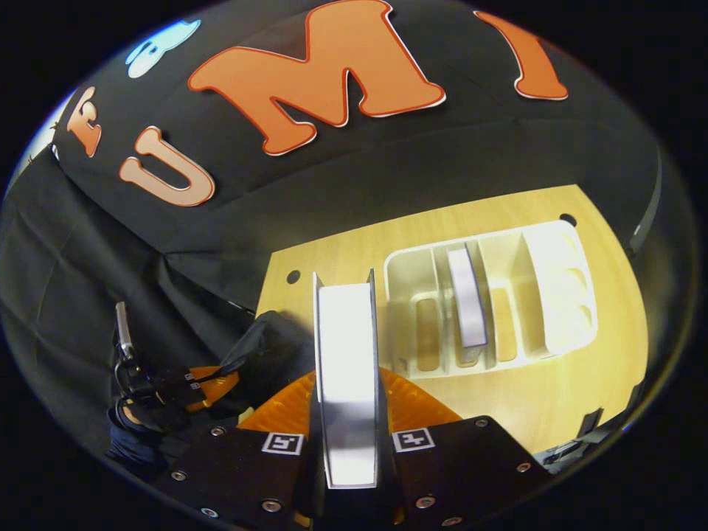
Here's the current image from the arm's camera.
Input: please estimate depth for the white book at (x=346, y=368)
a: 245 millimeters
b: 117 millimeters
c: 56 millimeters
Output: b
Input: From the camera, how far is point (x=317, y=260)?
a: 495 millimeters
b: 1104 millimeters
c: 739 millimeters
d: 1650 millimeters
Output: c
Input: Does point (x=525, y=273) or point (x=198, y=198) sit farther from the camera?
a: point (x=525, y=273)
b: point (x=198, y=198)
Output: b
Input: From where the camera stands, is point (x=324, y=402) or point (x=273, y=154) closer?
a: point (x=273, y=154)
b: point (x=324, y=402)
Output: b
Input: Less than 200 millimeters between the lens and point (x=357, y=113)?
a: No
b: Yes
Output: a
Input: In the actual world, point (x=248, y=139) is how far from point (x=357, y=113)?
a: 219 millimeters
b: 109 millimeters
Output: a
